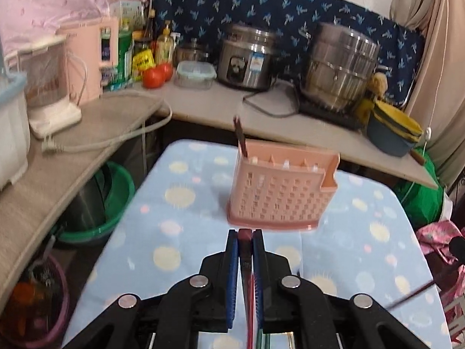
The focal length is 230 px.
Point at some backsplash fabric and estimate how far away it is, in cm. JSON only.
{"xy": [201, 4], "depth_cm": 92.6}
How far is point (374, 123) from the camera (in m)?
0.78
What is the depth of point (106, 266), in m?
0.30
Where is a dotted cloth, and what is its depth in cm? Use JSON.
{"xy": [363, 246], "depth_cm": 43.0}
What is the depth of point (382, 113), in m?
0.73
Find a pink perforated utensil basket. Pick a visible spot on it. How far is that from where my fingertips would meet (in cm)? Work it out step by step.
Where the fingertips would meet: pixel (244, 235), depth ~ 13.1 cm
Pink perforated utensil basket: pixel (283, 188), depth ~ 37.6 cm
Forward = object depth - fingertip depth = 37.6 - 13.1 = 24.5 cm
Right of the fingertips ~ 6.2 cm
Down from the fingertips ~ -1.4 cm
Total distance = sqrt(forward**2 + right**2 + down**2) = sqrt(24.5**2 + 6.2**2 + (-1.4)**2) = 25.3 cm
